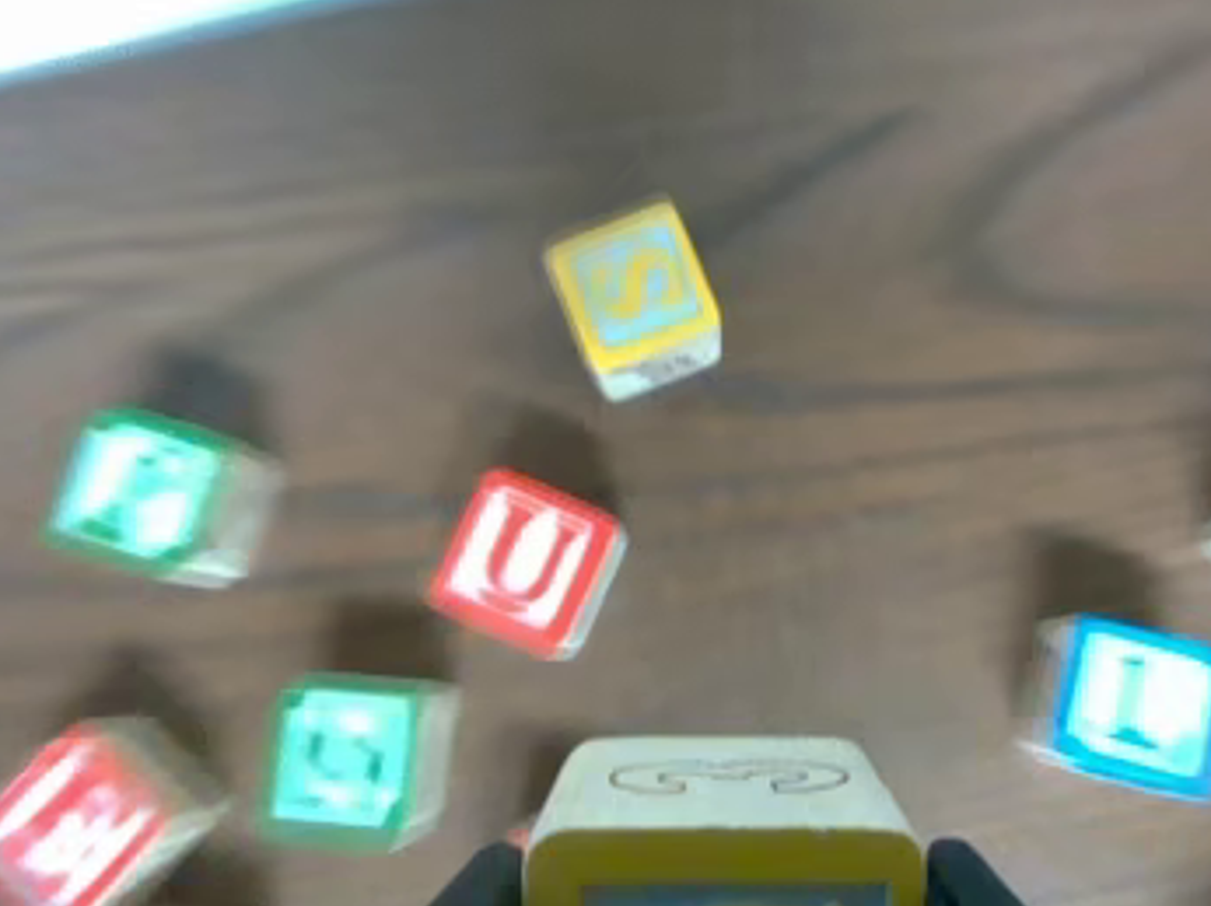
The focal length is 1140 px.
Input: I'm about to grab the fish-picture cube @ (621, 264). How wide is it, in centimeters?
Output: 2.9 cm
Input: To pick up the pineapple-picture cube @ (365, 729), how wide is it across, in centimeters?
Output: 3.5 cm
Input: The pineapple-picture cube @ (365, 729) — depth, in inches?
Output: 9.2 in
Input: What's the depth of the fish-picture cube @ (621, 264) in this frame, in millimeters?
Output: 246 mm
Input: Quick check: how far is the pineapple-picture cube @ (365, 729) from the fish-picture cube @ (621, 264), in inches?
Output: 4.4 in
